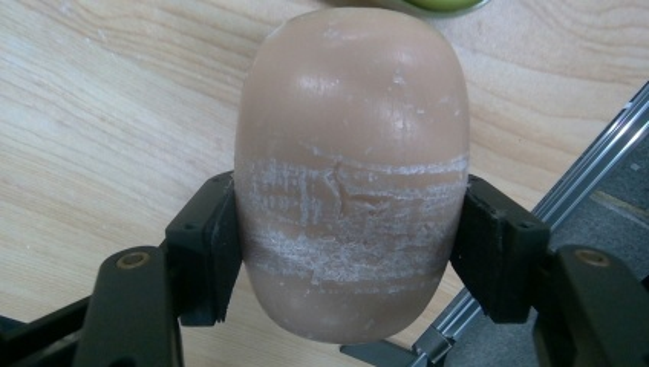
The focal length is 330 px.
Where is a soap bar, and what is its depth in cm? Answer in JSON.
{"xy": [352, 146], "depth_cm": 6.8}
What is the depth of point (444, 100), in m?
0.072
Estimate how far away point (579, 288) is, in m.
0.058
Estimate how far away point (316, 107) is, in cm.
6.7
